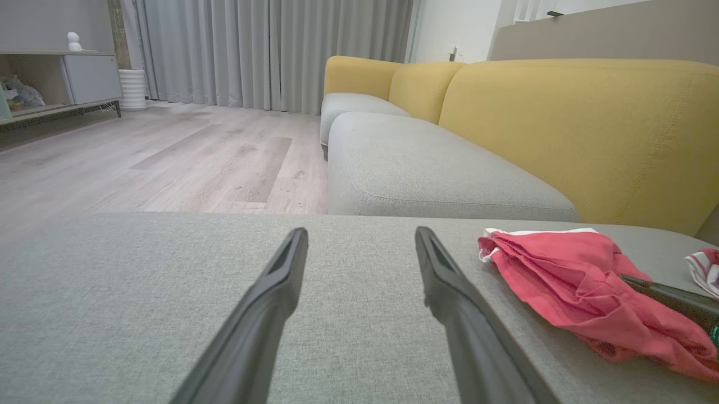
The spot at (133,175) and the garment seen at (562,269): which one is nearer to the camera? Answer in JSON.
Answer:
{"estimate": "garment seen at (562,269)"}
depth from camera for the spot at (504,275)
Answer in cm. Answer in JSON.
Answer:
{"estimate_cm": 23.2}
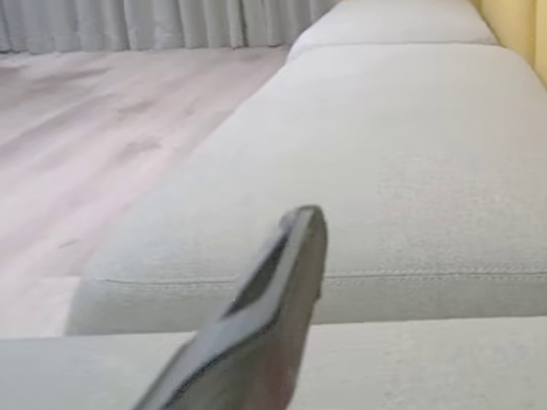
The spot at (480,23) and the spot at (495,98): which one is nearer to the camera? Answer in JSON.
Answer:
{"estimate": "spot at (495,98)"}
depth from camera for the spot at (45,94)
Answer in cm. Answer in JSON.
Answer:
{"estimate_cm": 296.0}
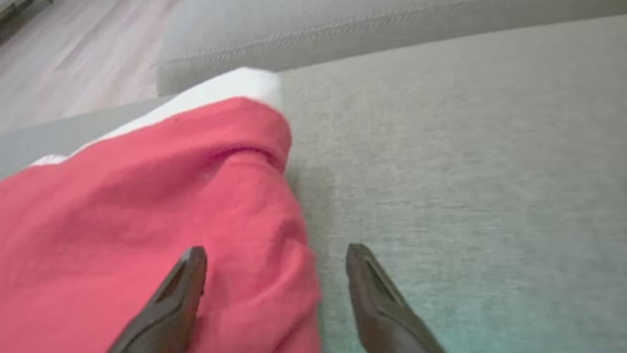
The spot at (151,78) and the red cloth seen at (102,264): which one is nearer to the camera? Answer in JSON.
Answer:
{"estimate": "red cloth seen at (102,264)"}
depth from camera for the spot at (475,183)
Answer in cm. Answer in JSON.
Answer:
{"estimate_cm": 14.3}
